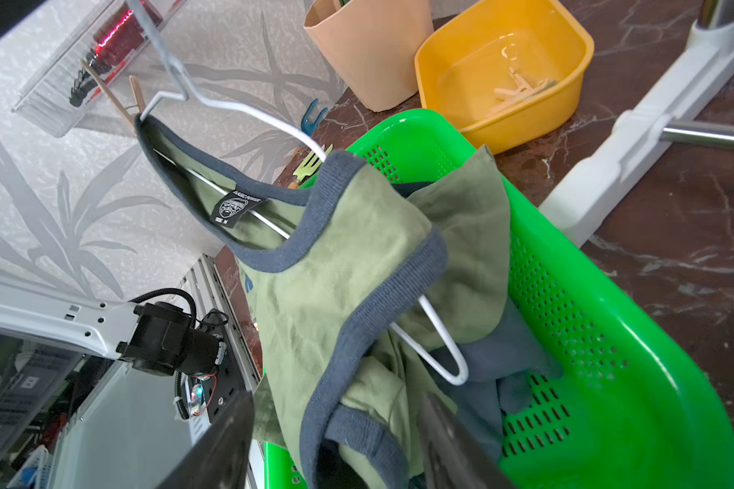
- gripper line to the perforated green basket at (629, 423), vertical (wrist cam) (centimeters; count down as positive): +6
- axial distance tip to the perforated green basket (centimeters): 3
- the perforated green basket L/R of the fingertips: right
